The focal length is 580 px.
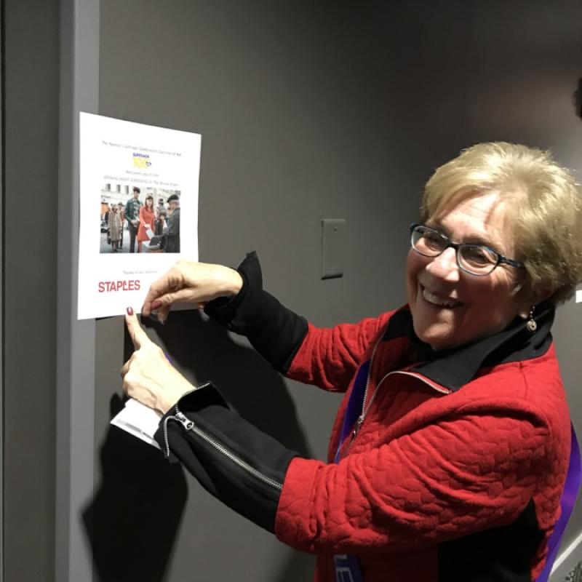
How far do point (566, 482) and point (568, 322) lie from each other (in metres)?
1.55

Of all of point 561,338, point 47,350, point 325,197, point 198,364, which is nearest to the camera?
point 47,350

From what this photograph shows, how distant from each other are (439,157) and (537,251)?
2.76 ft

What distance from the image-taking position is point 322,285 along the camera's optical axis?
134cm

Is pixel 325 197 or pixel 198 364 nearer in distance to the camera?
pixel 198 364

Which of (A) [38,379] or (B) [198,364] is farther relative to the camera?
(B) [198,364]

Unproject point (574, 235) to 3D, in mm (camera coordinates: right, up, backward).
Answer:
(423, 83, -868)

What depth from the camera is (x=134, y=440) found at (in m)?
1.00

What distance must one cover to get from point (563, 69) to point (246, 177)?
1.62 meters

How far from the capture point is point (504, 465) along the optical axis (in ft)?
2.51

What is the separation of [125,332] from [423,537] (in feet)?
1.81

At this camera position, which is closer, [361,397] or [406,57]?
[361,397]

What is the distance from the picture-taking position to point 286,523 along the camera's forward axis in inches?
30.9

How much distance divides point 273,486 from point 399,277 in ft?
3.02

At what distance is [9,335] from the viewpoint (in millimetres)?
946

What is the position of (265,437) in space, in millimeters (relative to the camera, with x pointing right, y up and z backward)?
(-37, -213, -845)

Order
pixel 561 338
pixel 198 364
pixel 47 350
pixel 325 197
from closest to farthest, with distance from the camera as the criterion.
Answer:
pixel 47 350, pixel 198 364, pixel 325 197, pixel 561 338

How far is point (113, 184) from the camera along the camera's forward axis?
2.96 ft

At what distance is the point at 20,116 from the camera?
88cm

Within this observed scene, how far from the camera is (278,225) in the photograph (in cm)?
119

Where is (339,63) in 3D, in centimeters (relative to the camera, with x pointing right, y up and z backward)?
(11, 50, -127)

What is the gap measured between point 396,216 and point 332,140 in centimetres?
33

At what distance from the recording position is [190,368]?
108 centimetres
